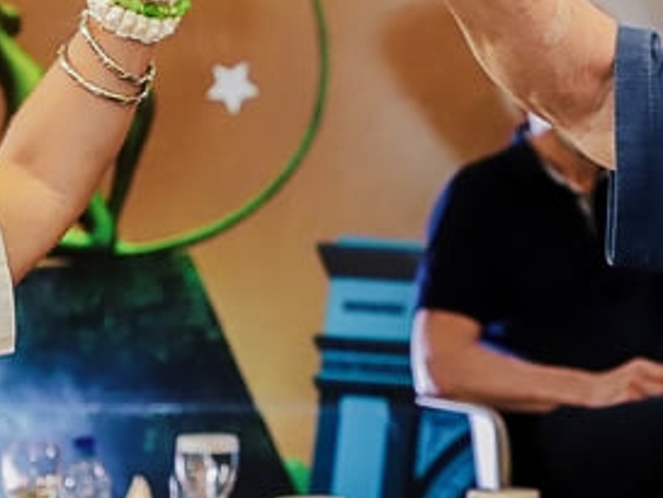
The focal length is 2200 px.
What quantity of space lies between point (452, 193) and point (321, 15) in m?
0.57

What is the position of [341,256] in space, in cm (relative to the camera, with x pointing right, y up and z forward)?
(2, -2, 550)

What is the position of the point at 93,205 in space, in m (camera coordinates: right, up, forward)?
(-0.58, 0.11, 5.40)

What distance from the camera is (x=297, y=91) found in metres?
5.50

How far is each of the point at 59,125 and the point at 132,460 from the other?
10.0 feet

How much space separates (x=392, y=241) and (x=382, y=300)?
147 mm

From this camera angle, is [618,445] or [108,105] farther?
[618,445]

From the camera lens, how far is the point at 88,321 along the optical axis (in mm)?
5459

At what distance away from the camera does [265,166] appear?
5485 millimetres

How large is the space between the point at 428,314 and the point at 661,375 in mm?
575

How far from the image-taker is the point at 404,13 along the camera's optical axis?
5508 mm

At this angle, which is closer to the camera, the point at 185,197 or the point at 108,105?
the point at 108,105

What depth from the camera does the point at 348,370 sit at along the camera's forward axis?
5495mm

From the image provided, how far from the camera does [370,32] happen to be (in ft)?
18.1

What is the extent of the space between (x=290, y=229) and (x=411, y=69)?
0.50 metres

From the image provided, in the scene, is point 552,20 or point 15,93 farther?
point 15,93

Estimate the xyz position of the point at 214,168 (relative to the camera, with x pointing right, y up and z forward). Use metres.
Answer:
(-0.29, 0.20, 5.48)

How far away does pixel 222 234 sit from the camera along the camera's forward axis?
548 cm

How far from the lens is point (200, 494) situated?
167 inches

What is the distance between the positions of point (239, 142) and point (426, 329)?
0.68 m

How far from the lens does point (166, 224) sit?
5.48m
